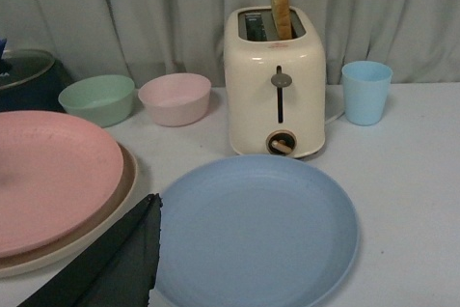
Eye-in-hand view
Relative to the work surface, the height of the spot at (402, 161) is 0 centimeters.
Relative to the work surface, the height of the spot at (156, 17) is 15 centimeters.
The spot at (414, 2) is 16 centimeters above the work surface.
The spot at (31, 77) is 9 centimeters above the work surface.
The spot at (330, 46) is 9 centimeters above the work surface.
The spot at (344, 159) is 0 centimeters above the work surface.
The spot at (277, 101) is 10 centimeters above the work surface.
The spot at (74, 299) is 27 centimeters above the work surface.
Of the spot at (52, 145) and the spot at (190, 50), the spot at (52, 145) is lower.
